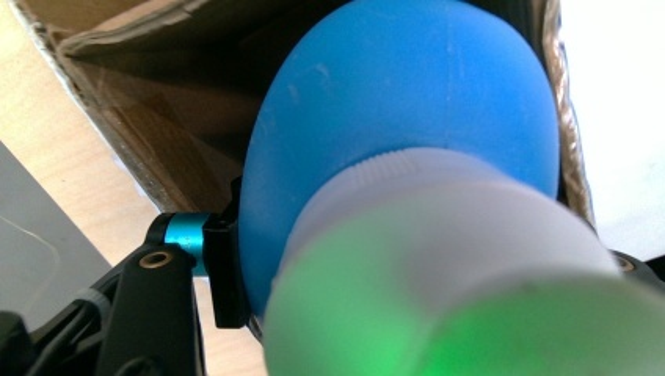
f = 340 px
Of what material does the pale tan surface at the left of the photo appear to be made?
Wood
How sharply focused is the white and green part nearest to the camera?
Blurred and out of focus
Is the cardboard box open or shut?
The cardboard box is open.
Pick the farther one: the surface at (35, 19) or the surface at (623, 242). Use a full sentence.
Comparing how far the surface at (35, 19) and the surface at (623, 242) are from the camera, the farther is the surface at (623, 242).
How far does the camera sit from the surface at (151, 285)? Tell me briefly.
The depth at the surface at (151, 285) is 7.8 cm.
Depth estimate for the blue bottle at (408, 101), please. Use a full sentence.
The distance between the lens and the blue bottle at (408, 101) is 8.2 cm.
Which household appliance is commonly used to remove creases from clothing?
An iron
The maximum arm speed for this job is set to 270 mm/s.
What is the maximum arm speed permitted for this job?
The maximum arm speed is 270 mm/s.
